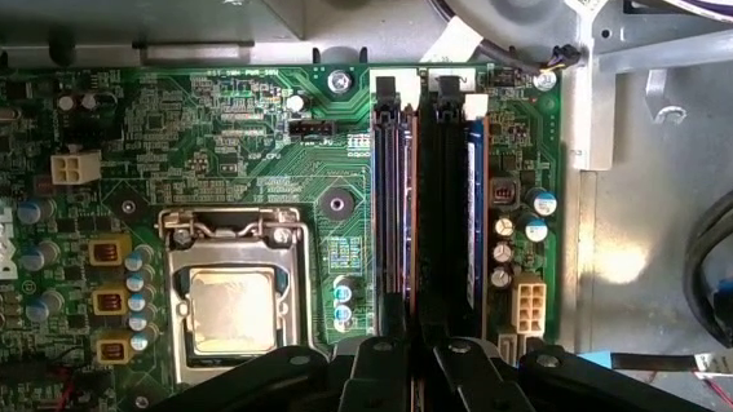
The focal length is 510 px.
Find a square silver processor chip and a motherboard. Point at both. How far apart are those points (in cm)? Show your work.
Square silver processor chip: pixel (233, 314), depth: about 18.3 cm
Motherboard: pixel (169, 224), depth: about 18.0 cm
Difference in the image plane: about 3.9 cm
Depth difference = 18.3 - 18.0 = 0.3 cm
Straight-line distance = sqrt(difference in the image plane^2 + depth difference^2) = sqrt(3.9^2 + 0.3^2) = 3.9 cm
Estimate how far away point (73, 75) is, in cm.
17.8
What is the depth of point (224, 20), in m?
0.136
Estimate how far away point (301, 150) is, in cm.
18.2
